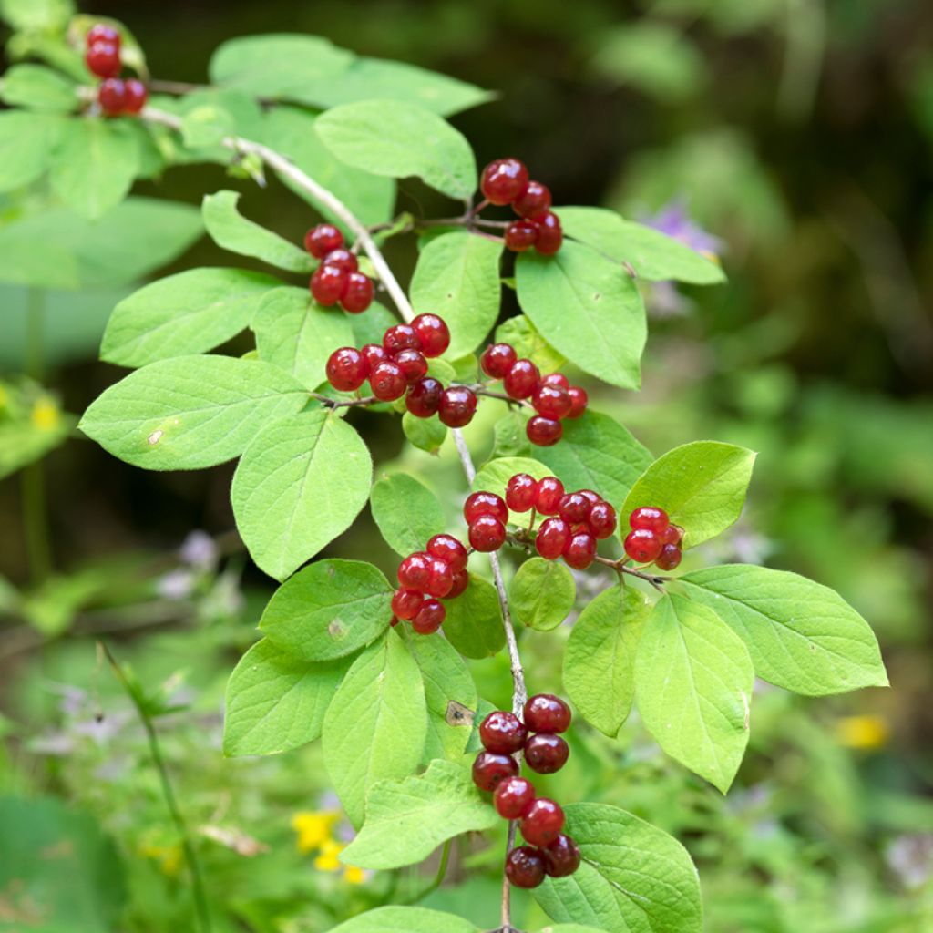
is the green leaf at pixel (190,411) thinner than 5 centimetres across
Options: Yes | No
Yes
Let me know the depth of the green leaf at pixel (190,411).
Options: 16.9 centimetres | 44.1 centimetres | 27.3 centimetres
27.3 centimetres
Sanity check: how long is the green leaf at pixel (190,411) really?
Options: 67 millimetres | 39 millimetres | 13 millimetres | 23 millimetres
39 millimetres
